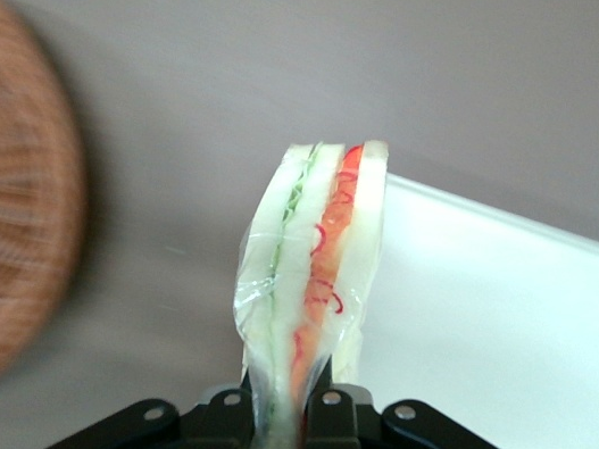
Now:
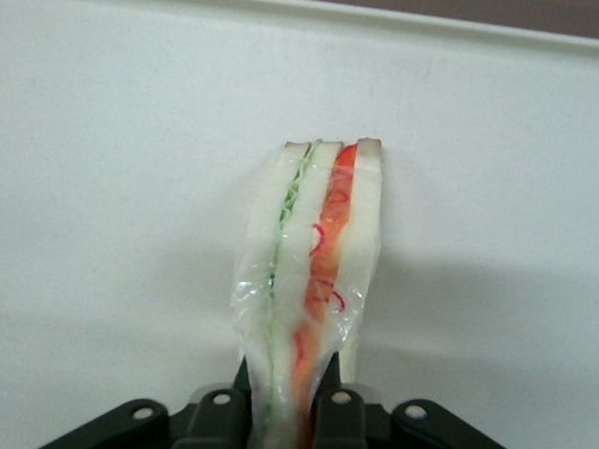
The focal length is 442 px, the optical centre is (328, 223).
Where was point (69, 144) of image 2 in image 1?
[401, 287]
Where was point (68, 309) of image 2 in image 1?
[373, 388]
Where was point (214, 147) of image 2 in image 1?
[490, 305]
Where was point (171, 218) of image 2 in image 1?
[452, 343]
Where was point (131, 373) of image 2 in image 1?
hidden
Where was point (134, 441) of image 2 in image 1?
on the gripper
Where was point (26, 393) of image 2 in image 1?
hidden
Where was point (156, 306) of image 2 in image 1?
[428, 395]
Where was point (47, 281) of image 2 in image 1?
[364, 368]
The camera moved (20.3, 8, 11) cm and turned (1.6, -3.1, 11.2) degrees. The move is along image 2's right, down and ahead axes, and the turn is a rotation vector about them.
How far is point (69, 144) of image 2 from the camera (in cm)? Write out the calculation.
In image 1: (401, 287)
Lens distortion: small
Corrected for the turn = (401, 287) rotated by (-1.6, 3.1, -11.2) degrees = (438, 282)
Parallax in x = 438 - 69 = 369 px
Pixels from centre = 438 - 328 = 110 px
Depth = (focal length * move right - pixels from centre * move ahead) / parallax = (442 * 20.3 - 110 * 11) / 369 = (8972.6 - 1210) / 369 = 7762.6 / 369 = 21.0 cm
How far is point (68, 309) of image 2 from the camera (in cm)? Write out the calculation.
In image 1: (373, 388)
Lens distortion: small
Corrected for the turn = (373, 388) rotated by (-1.6, 3.1, -11.2) degrees = (431, 389)
Parallax in x = 431 - 68 = 363 px
Pixels from centre = 431 - 328 = 103 px
Depth = (focal length * move right - pixels from centre * move ahead) / parallax = (442 * 20.3 - 103 * 11) / 363 = (8972.6 - 1133) / 363 = 7839.6 / 363 = 21.6 cm
